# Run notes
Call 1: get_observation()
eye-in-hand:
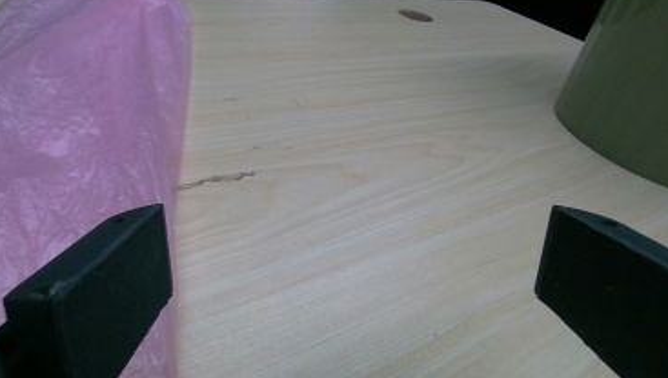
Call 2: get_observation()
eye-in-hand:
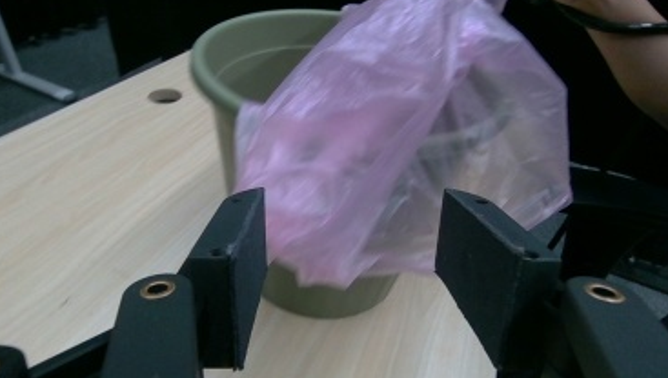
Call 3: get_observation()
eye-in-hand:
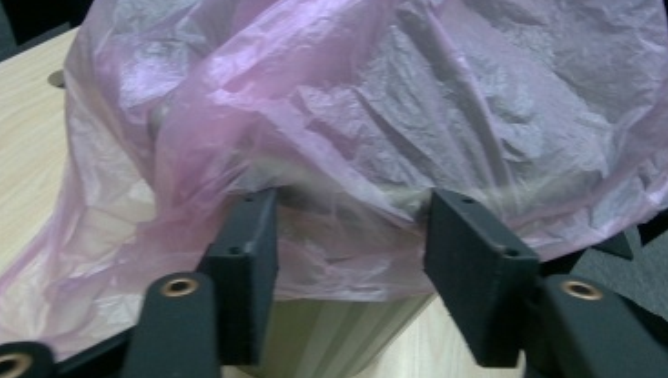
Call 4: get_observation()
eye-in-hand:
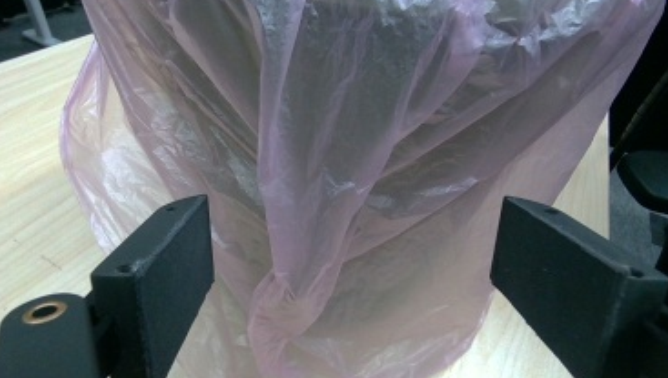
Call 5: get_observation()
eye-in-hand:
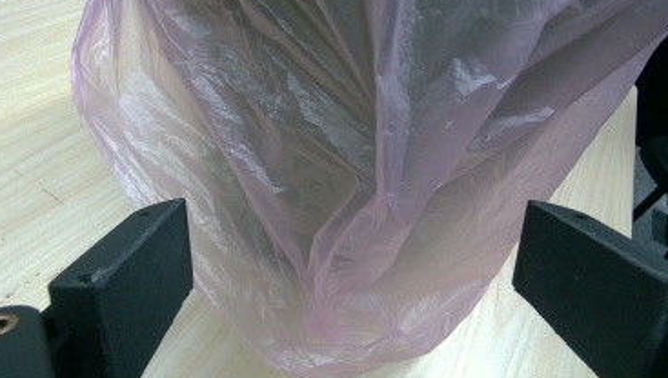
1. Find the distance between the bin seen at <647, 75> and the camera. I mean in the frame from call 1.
278 mm or so.
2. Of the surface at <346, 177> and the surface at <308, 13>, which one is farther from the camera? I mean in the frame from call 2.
The surface at <308, 13> is deeper.
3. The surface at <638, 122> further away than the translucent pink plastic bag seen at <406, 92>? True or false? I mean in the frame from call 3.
True.
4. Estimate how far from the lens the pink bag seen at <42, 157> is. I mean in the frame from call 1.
Around 178 mm.
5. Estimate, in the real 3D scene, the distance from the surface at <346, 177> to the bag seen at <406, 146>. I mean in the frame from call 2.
approx 27 mm
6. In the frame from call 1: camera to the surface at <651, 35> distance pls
Roughly 272 mm.
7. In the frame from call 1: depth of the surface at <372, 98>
About 314 mm from the camera.
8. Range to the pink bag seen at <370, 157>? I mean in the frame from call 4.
It's 91 mm away.
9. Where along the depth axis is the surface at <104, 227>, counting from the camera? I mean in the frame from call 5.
221 mm from the camera.
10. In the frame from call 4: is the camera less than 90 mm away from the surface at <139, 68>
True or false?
False.
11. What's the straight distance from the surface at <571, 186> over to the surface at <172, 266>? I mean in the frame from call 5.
Straight line: 335 mm.
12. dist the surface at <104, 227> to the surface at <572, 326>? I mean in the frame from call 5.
I get 228 mm.
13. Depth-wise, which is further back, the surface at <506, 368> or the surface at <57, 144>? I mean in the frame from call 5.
Farther: the surface at <57, 144>
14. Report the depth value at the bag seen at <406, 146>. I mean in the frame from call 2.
Roughly 158 mm from the viewpoint.
